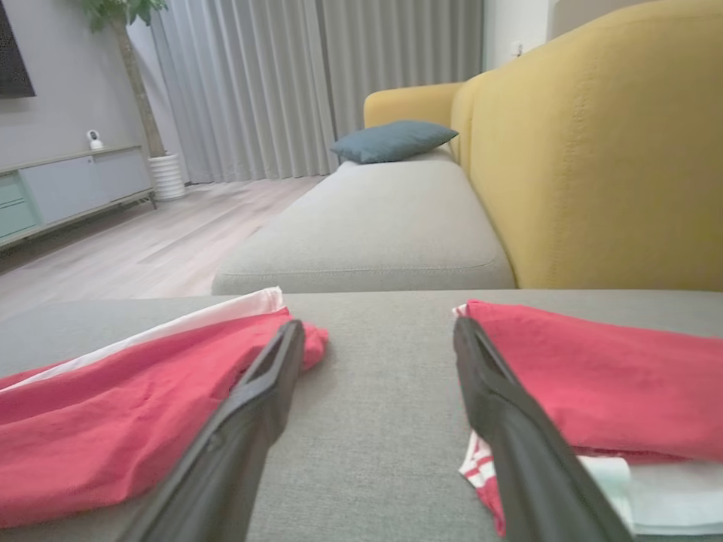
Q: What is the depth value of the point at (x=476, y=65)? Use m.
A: About 3.35 m
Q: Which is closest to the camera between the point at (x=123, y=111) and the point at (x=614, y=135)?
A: The point at (x=614, y=135)
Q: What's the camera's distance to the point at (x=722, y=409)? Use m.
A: About 0.19 m
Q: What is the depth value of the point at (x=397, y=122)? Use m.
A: About 1.92 m
